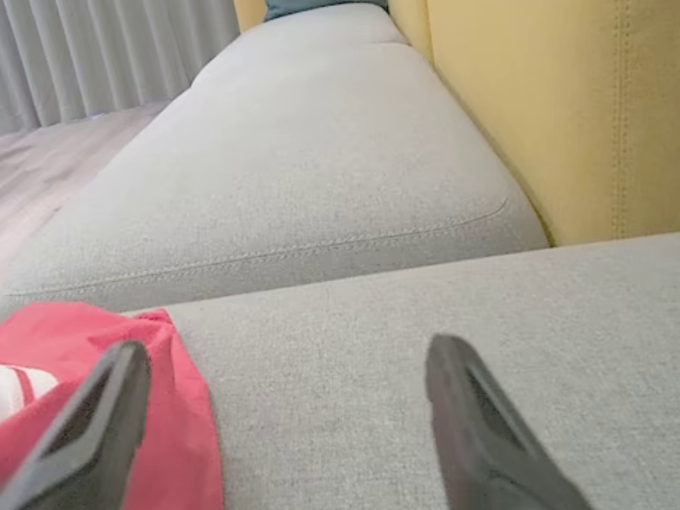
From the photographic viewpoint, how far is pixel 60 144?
3.20m

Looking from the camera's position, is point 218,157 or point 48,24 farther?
point 48,24

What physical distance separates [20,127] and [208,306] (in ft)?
12.66

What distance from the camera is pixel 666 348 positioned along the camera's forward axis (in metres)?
0.31

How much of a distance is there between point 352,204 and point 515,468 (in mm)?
581

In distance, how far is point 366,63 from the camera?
4.315 ft

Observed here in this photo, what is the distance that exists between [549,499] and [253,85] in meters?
1.24

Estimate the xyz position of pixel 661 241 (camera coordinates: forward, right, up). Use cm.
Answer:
(43.1, 19.1, 0.7)

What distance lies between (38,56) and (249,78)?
2840mm

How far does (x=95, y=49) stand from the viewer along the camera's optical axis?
3.66 metres

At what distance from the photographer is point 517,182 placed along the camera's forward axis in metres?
0.72

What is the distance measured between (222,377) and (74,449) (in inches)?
10.45

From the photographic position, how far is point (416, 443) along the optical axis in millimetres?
275

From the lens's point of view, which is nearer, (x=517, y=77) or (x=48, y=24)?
(x=517, y=77)

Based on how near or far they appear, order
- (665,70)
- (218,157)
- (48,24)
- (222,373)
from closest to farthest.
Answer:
(222,373) < (665,70) < (218,157) < (48,24)

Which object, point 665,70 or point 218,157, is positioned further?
point 218,157

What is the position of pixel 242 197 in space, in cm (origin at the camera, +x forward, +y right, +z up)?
(70.1, -10.0, 5.8)

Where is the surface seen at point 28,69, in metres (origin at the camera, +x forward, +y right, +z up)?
(3.694, -1.700, 1.015)

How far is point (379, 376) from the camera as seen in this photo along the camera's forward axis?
0.32m

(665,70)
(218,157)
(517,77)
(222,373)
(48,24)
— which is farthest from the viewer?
(48,24)

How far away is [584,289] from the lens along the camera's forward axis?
1.241 ft

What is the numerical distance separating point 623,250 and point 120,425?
1.273 ft

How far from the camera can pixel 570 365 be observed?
1.017 ft
